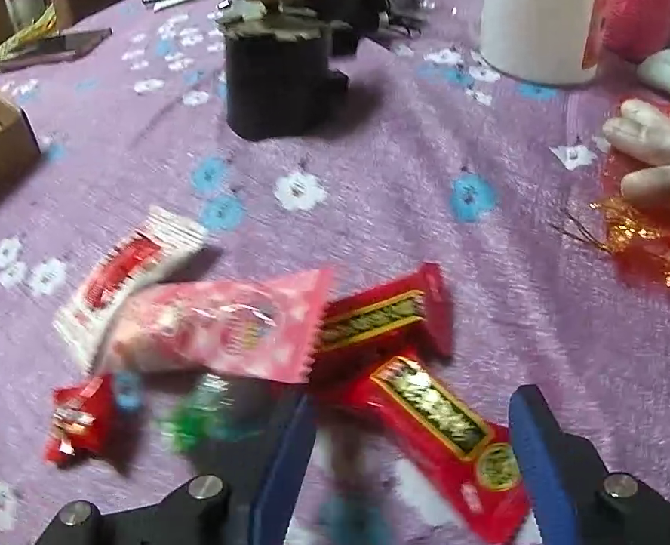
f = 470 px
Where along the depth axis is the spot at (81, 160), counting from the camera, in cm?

25.9 centimetres

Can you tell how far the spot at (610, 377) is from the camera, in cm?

12.9 centimetres

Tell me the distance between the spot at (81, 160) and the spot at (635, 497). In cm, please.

31.2 centimetres

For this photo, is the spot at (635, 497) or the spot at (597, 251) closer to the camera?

The spot at (635, 497)

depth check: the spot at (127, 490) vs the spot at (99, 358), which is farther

The spot at (99, 358)

